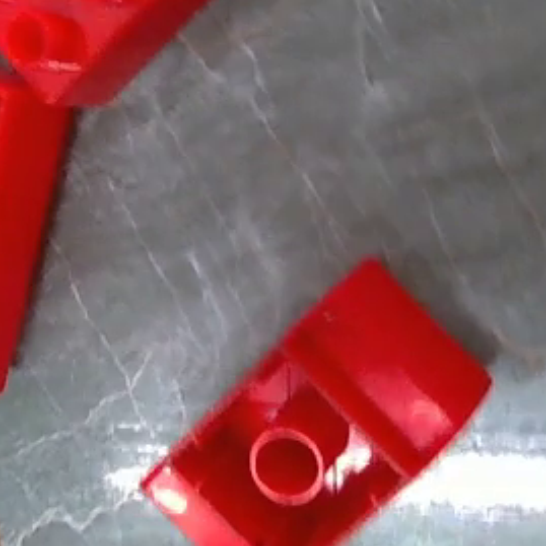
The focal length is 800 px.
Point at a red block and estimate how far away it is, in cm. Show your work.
Location: (362, 394)
Edges: (255, 370), (384, 502)
Size in pixels = √((384 − 255)² + (502 − 370)²) = 185 px
True size ≈ 3.0 cm
Distance from the camera = focal length × true size ÷ size in pixels = 800 × 3.0 ÷ 185 = 13.0 cm
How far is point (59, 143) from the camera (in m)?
0.149
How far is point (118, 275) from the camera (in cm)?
15.8
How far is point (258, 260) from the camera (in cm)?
15.1
